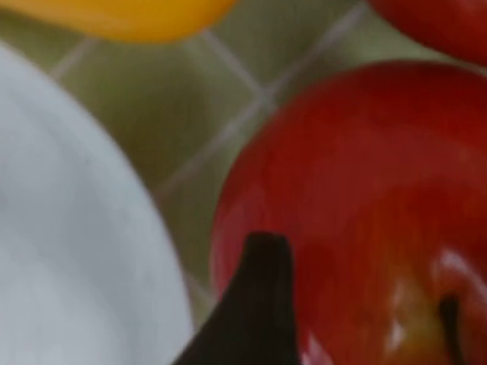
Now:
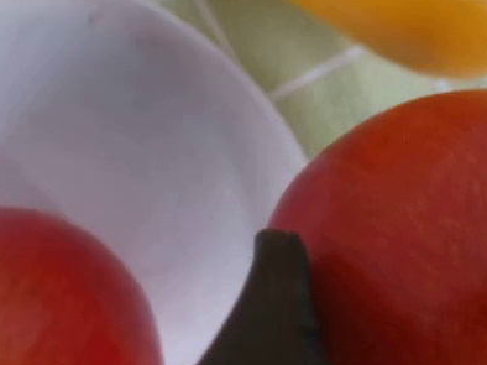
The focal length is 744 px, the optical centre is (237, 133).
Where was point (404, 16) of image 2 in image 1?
[60, 1]
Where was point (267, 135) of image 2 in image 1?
[25, 154]
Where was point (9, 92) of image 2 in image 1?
out of view
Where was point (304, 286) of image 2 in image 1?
on the gripper
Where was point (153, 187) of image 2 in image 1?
out of view
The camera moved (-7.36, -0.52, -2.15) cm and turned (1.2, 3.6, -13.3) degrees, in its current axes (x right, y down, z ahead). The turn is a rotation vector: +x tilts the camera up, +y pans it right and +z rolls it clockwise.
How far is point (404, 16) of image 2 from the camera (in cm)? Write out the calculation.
Match in image 1: (60, 1)
Lens distortion: small
Corrected for the turn = (60, 1) rotated by (-1.2, -3.6, 13.3) degrees = (45, -28)
Shift in x = 45 - 404 = -359 px
Pixels from centre = 45 - 237 = -192 px
Depth = (focal length · move right - pixels from centre · move ahead) / shift = (744 · (-7.36) - (-192) · (-2.15)) / (-359) = (-5475.84 - 412.8) / (-359) = -5888.64 / (-359) = 16.4 cm
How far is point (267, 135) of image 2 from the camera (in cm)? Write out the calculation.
Match in image 1: (25, 154)
Lens distortion: small
Corrected for the turn = (25, 154) rotated by (-1.2, -3.6, 13.3) degrees = (-27, 114)
Shift in x = -27 - 267 = -294 px
Pixels from centre = -27 - 237 = -264 px
Depth = (focal length · move right - pixels from centre · move ahead) / shift = (744 · (-7.36) - (-264) · (-2.15)) / (-294) = (-5475.84 - 567.6) / (-294) = -6043.44 / (-294) = 20.6 cm
